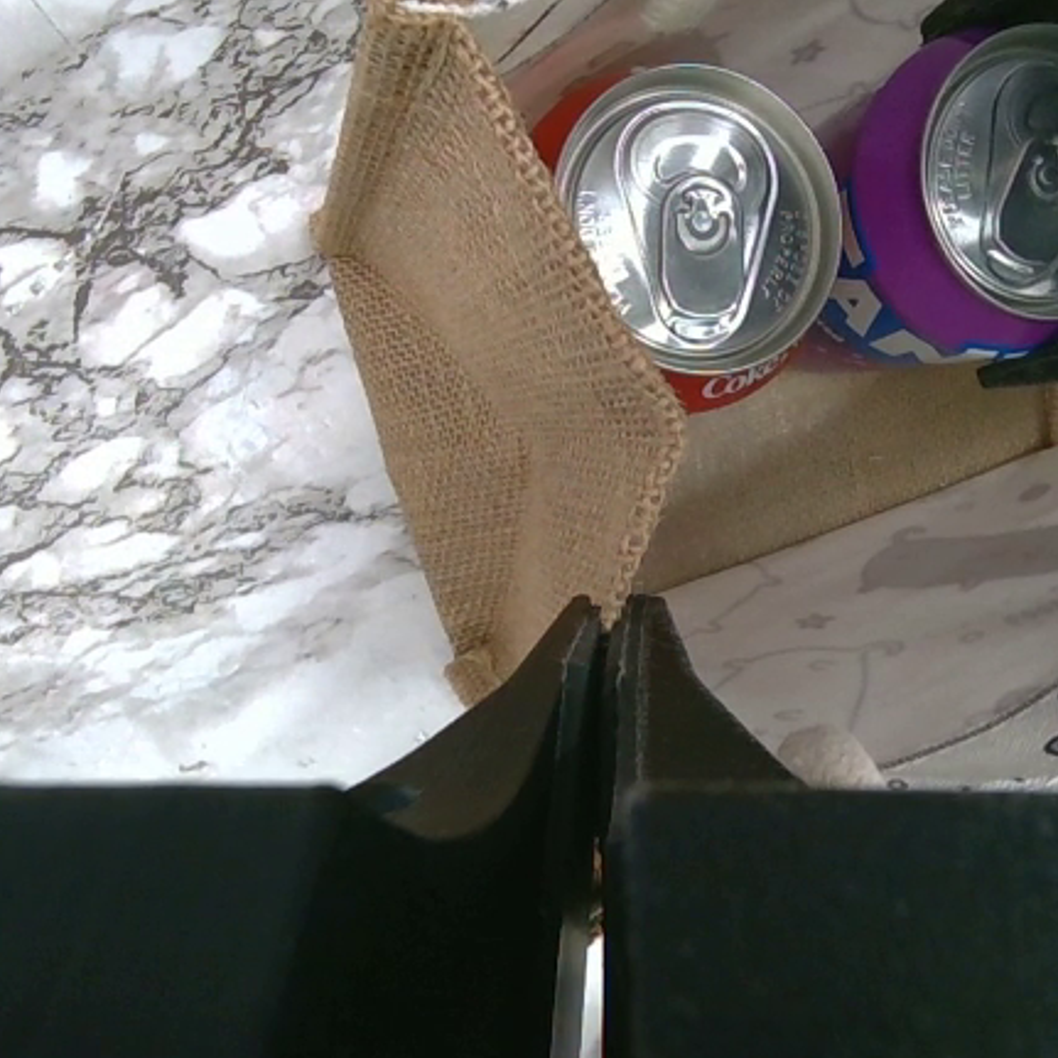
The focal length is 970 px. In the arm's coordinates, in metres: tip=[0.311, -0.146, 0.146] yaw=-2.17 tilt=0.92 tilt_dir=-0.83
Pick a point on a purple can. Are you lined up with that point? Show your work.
Purple can: at (1007, 190)
Where the gripper would land, going straight down: (495, 568)
Offset right in the image ≈ 0.079 m
Offset up in the image ≈ 0.076 m
Image right, in the arm's axes = (cos(yaw), sin(yaw)) = (cos(-2.17), sin(-2.17)) = (-0.564, -0.826)
Image up, in the arm's axes = (-sin(yaw), cos(yaw)) = (0.826, -0.564)
Move = offset right × image right + offset up × image up = 0.079 × (-0.564, -0.826) + 0.076 × (0.826, -0.564) = (0.018, -0.108) m
New position = tip + move = (0.311, -0.146) + (0.018, -0.108) = (0.329, -0.254) m
Length of the move = √(0.018² + (-0.108)²) = 0.109 m
Lined up (within 0.02 m)? 0.109 ≥ 0.02, so no
